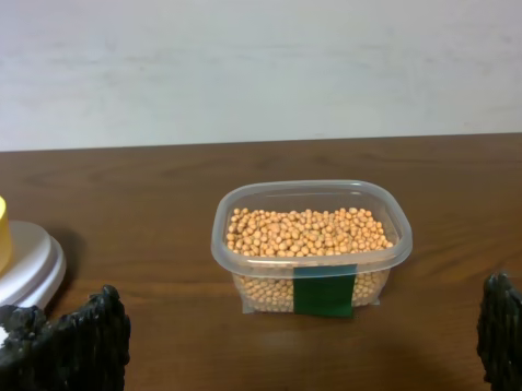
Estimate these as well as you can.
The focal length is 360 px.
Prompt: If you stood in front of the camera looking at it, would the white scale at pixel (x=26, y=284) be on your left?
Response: no

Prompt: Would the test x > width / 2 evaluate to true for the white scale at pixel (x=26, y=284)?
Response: no

